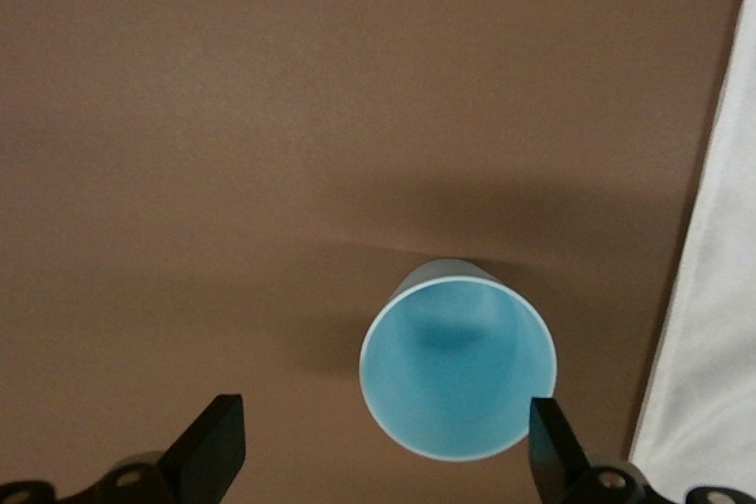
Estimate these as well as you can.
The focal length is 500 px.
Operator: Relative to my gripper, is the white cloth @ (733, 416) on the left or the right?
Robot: Right
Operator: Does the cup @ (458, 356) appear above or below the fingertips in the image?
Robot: Above
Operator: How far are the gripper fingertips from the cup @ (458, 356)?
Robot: 10.7 centimeters
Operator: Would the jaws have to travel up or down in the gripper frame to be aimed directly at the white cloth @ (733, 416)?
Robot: Down
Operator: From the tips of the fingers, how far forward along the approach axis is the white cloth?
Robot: 11.5 centimeters
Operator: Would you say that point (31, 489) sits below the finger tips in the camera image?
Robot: Yes
